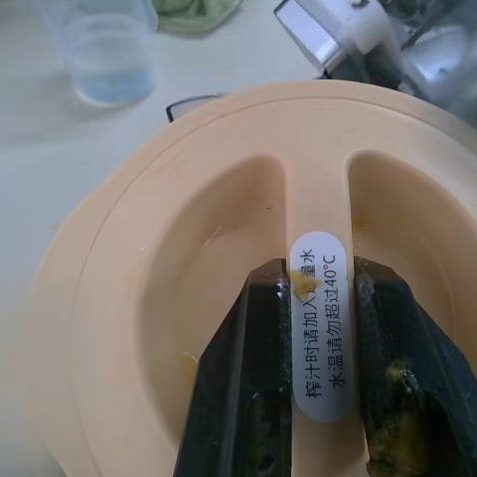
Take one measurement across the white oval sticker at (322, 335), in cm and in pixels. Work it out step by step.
Real size ~ 4.0 cm
Endpoints: (320, 231), (324, 421)
Size in pixels = sqrt((324 - 320)**2 + (421 - 231)**2) = 190 px
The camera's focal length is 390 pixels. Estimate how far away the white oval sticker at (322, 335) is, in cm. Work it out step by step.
Distance = focal length * real size / size in pixels = 390 * 4.0 / 190 = 8.2 cm
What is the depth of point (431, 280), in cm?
11.0
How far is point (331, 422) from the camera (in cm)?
7.5
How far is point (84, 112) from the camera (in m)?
0.374
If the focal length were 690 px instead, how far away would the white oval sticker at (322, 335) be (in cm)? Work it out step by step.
Distance = focal length * real size / size in pixels = 690 * 4.0 / 190 = 14.5 cm
